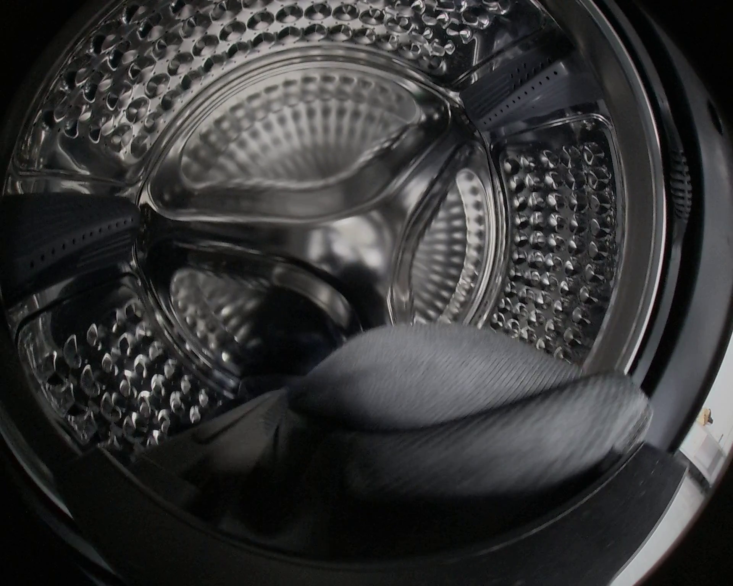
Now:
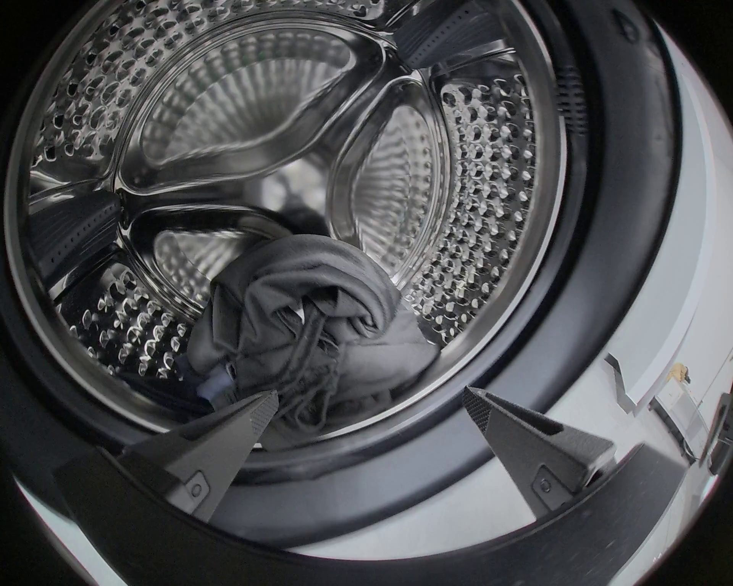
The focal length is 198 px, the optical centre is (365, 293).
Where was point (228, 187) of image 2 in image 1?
[269, 231]
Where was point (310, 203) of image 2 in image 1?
[365, 265]
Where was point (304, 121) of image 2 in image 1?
[368, 172]
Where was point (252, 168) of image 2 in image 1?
[301, 214]
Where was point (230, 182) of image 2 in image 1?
[272, 225]
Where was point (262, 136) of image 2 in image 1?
[314, 180]
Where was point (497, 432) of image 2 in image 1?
on the gripper
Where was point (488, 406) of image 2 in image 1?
on the gripper
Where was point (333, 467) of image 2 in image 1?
out of view
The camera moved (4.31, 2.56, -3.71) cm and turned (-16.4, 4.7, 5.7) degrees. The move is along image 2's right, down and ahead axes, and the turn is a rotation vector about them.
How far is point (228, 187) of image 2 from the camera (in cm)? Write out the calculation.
In image 1: (269, 231)
Lens distortion: too large to triangulate
Depth by eye ≈ 18.2 cm
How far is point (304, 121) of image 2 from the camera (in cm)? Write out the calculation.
In image 1: (368, 172)
Lens distortion: too large to triangulate
Depth by eye ≈ 17.2 cm
